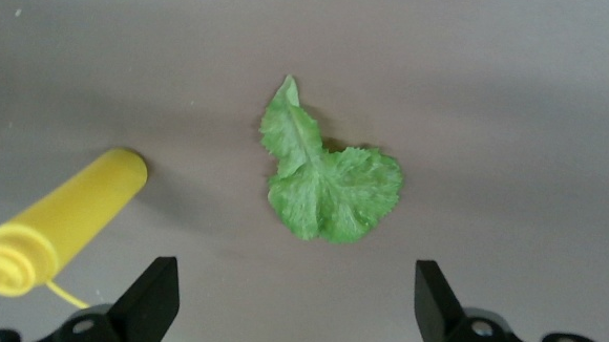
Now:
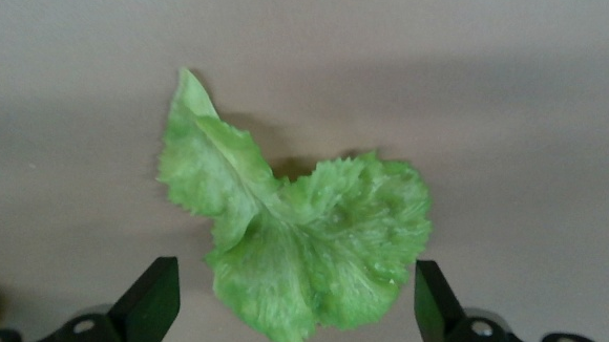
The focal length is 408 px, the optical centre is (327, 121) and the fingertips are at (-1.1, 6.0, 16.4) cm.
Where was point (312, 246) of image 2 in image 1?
[328, 190]
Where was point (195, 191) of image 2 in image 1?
[275, 141]
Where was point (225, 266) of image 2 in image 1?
[278, 186]
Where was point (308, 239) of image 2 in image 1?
[327, 185]
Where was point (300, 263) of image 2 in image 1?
[319, 197]
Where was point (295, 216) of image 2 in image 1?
[325, 171]
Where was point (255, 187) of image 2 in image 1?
[309, 149]
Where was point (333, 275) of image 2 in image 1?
[335, 209]
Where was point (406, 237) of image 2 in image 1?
[382, 201]
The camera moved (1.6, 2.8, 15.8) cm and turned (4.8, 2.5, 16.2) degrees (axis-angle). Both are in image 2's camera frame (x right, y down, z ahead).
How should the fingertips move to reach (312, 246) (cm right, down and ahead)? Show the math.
In image 1: (328, 190)
Lens distortion: small
Corrected for the turn = (328, 190) rotated by (-4.8, -2.5, -16.2) degrees = (335, 225)
Disparity in x = 335 - 312 = 23 px
Pixels from centre = 335 - 327 = 8 px
Depth = (focal length * move right - pixels from centre * move ahead) / disparity = (408 * 1.6 - 8 * 15.8) / 23 = (652.8 - 126.4) / 23 = 526.4 / 23 = 22.9 cm
Right of the camera = (x - centre x) * depth / focal length = (312 - 327) * 22.9 / 408 = -0.8 cm
Down from the camera = (y - centre y) * depth / focal length = (246 - 121) * 22.9 / 408 = 7.0 cm
Offset = (right, down, depth) - fingertips = (-0.8, 7.0, 22.9) - (-1.1, 6.0, 16.4) = (0.3, 1.0, 6.5) cm
Between the fingers? no
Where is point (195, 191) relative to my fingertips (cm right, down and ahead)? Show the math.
In image 1: (275, 141)
Lens distortion: small
Corrected for the turn = (275, 141) rotated by (-4.8, -2.5, -16.2) degrees = (269, 192)
Disparity in x = 269 - 195 = 74 px
Pixels from centre = 269 - 327 = -58 px
Depth = (focal length * move right - pixels from centre * move ahead) / disparity = (408 * 1.6 - (-58) * 15.8) / 74 = (652.8 - (-916.4)) / 74 = 1569.2 / 74 = 21.2 cm
Right of the camera = (x - centre x) * depth / focal length = (195 - 327) * 21.2 / 408 = -6.9 cm
Down from the camera = (y - centre y) * depth / focal length = (191 - 121) * 21.2 / 408 = 3.6 cm
Offset = (right, down, depth) - fingertips = (-6.9, 3.6, 21.2) - (-1.1, 6.0, 16.4) = (-5.8, -2.4, 4.8) cm
Between the fingers? no
